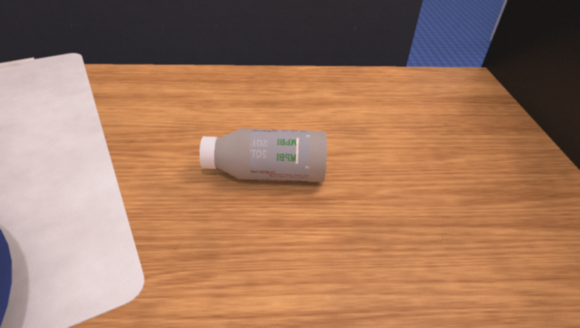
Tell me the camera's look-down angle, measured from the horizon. 41 degrees
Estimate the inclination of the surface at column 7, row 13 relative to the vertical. 0 degrees
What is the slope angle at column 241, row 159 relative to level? 62 degrees
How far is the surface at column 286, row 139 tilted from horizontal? 11 degrees
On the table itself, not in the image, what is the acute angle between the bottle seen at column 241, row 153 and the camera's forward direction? 90 degrees
